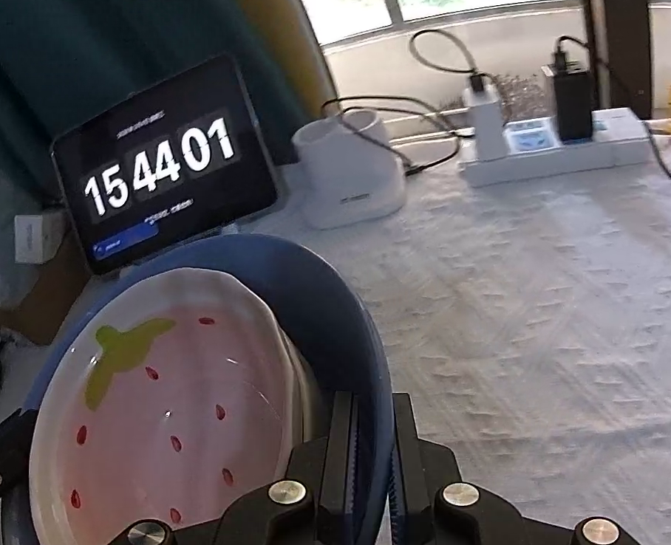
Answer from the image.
Query: Please report the distance between the lens and point (460, 439). Use cm. Number only.
Result: 23.9
Query: Point (354, 357): less than 26 cm from camera?
Result: Yes.
Query: Which has the larger distance to the camera, point (45, 274) or point (212, 538)?
Result: point (45, 274)
Query: Depth order question: does point (501, 181) come after point (463, 12) going away from the camera?
Result: No.
Query: Where along the depth axis is point (80, 147), counting from the camera? Use cm. Number only.
Result: 44.7
Query: Please compute the straight-line distance between point (45, 274) and point (80, 147). Use cm. Number only.
Result: 14.7
